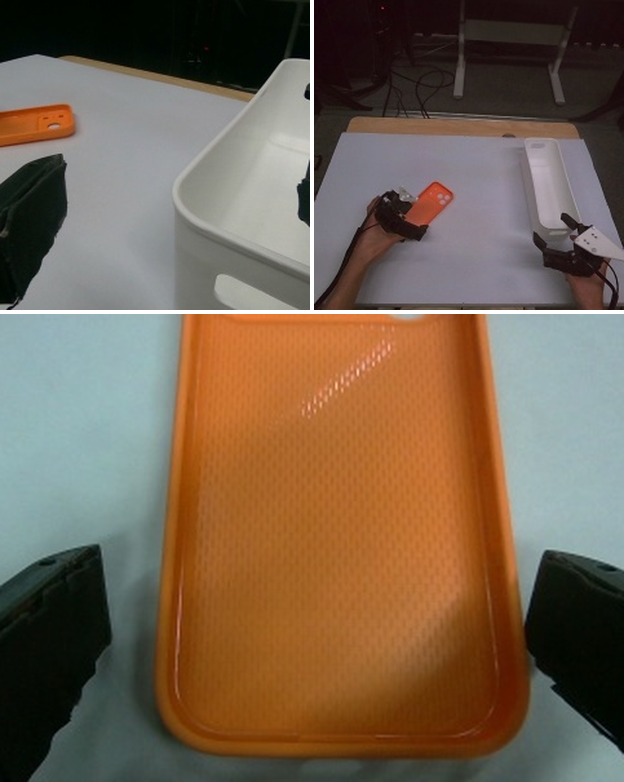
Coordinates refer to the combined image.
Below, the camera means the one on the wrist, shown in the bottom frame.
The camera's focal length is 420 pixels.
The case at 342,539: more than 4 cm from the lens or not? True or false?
True.

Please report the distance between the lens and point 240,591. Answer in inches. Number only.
3.7

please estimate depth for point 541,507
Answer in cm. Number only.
10.7

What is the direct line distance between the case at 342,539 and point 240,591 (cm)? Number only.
2.6

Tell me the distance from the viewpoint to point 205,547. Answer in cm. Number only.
9.6

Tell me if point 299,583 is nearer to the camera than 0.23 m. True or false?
True.

